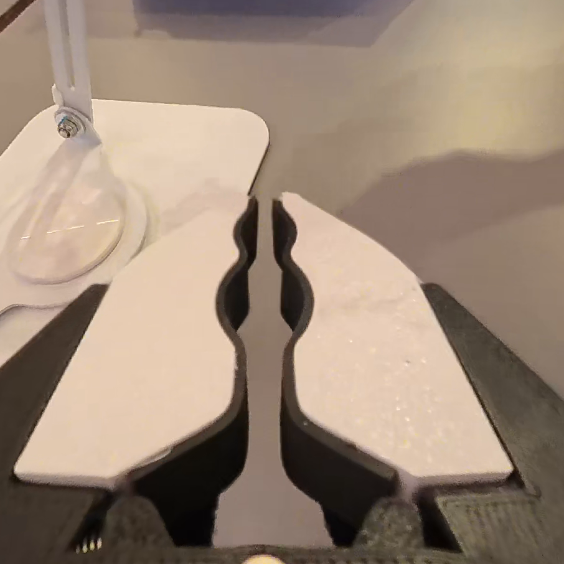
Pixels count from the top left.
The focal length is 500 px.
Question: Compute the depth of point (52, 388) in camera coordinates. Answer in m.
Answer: 0.075 m.

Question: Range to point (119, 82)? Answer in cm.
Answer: 34.1 cm.

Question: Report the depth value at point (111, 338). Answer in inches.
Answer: 3.3 in.

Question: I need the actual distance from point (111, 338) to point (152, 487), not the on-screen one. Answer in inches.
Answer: 1.0 in.

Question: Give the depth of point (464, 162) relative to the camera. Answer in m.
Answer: 0.261 m.

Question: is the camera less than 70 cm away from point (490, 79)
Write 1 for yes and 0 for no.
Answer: 1

